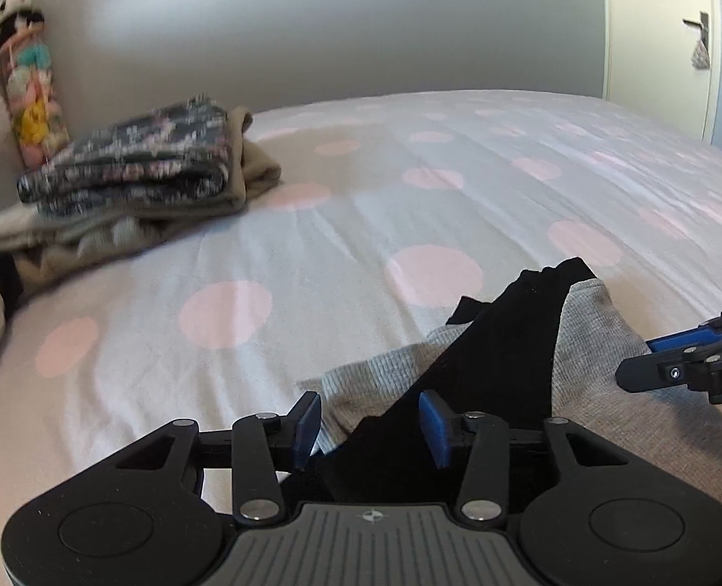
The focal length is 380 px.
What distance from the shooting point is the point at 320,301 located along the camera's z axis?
255 mm

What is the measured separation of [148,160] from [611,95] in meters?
2.62

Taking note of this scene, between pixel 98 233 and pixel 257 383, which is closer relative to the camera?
pixel 257 383

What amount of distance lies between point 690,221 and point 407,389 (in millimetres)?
423

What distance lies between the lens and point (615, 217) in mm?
328

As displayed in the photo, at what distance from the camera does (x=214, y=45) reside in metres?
1.34

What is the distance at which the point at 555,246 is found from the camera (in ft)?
0.95

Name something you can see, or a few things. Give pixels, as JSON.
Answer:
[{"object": "stuffed-toy column", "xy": [28, 109]}]

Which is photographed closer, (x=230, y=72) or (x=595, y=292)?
(x=595, y=292)

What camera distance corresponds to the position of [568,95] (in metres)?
1.00

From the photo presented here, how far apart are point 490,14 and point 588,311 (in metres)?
2.03

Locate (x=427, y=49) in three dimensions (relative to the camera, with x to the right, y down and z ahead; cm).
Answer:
(31.5, -119.8, 155.0)

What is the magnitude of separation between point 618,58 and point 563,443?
104.16 inches

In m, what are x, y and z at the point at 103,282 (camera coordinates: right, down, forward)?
(-0.250, -0.014, 0.306)

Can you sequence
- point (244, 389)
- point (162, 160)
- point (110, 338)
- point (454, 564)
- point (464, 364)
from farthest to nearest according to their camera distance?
point (162, 160)
point (110, 338)
point (244, 389)
point (464, 364)
point (454, 564)

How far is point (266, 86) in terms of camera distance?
1.51m

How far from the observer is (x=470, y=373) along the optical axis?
16.8cm

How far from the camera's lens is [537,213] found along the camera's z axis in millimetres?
335
